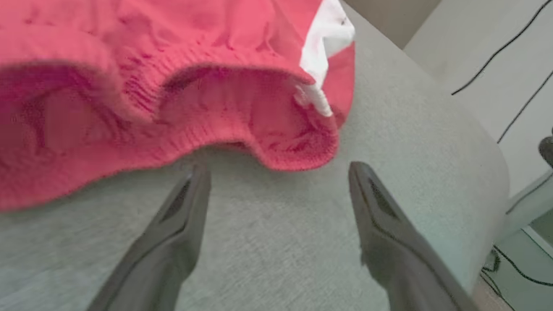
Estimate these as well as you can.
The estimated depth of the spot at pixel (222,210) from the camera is 18.2 cm.
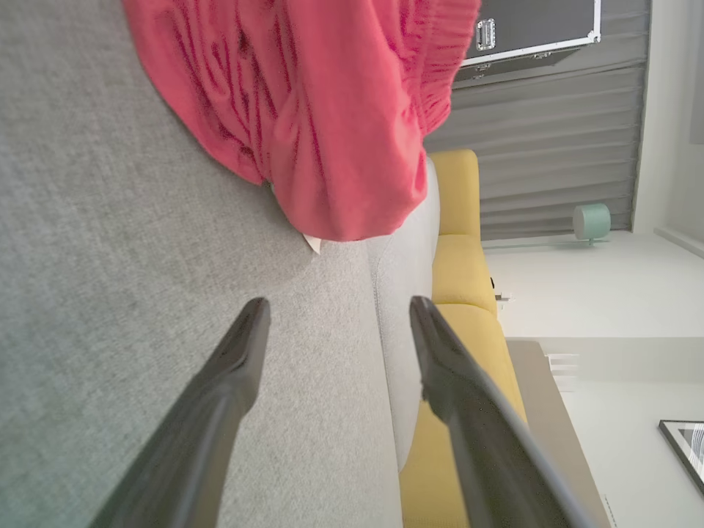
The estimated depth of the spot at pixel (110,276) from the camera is 11.5 cm.
